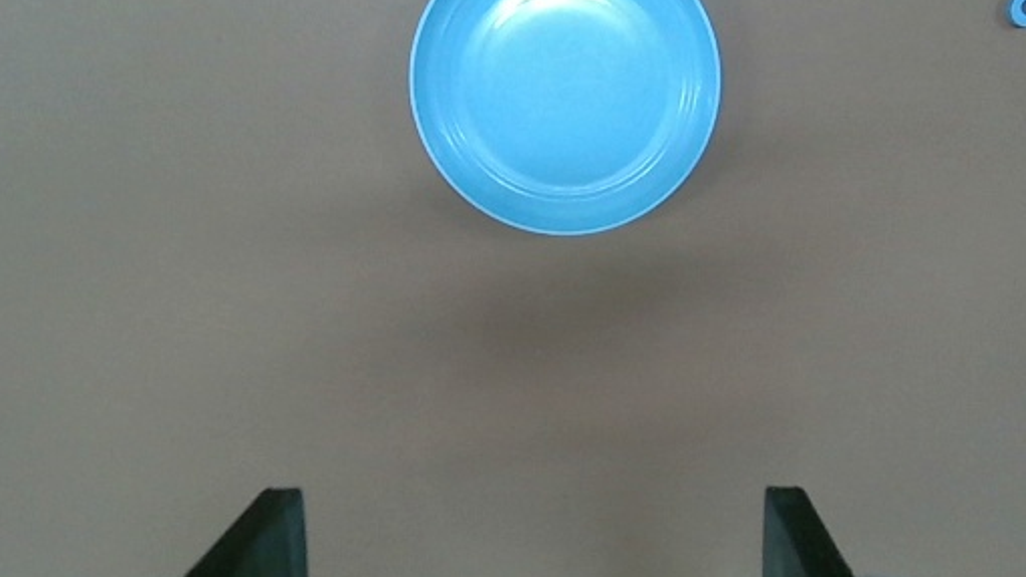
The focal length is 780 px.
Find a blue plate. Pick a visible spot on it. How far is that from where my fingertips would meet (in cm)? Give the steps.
Where the fingertips would meet: pixel (536, 504), depth ~ 16.4 cm
Blue plate: pixel (568, 75), depth ~ 51.0 cm
Forward = object depth - fingertip depth = 51.0 - 16.4 = 34.6 cm
Right of the fingertips ~ -0.1 cm
Down from the fingertips ~ -15.0 cm
Distance = sqrt(forward**2 + right**2 + down**2) = sqrt(34.6**2 + (-0.1)**2 + (-15.0)**2) = 37.7 cm
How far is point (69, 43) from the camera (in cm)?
50.1
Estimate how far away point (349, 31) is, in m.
0.505
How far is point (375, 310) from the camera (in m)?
0.553
